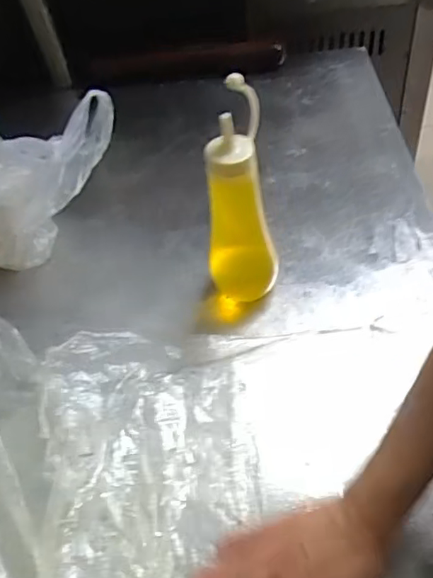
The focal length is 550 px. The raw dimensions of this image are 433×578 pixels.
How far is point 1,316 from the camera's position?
685 mm

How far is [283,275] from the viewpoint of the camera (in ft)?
2.211

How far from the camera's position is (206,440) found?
542 millimetres

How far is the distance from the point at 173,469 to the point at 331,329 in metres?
0.230

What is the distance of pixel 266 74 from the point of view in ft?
3.148

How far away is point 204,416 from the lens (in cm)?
55.8

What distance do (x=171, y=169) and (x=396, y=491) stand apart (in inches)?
22.45

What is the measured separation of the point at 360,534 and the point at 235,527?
0.116m

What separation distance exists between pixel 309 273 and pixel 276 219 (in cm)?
9.6

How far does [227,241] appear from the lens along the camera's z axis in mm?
620

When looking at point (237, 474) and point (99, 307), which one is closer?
point (237, 474)

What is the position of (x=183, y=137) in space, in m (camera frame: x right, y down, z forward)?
(-0.049, -0.235, 0.881)

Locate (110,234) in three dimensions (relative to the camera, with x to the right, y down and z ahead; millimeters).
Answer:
(-140, -71, 759)

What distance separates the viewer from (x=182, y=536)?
19.57 inches

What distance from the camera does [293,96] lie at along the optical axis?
2.999 feet

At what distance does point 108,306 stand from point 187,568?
32.5 cm

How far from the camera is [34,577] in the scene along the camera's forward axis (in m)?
0.450

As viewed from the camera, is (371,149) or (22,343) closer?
(22,343)

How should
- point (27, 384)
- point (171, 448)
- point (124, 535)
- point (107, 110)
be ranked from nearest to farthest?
point (124, 535) < point (171, 448) < point (27, 384) < point (107, 110)

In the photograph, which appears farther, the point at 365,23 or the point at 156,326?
the point at 365,23

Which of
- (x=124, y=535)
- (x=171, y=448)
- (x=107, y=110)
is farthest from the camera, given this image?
(x=107, y=110)

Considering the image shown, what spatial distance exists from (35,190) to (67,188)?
43 millimetres

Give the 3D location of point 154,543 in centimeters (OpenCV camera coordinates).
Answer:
(-5.4, 22.6, 48.6)
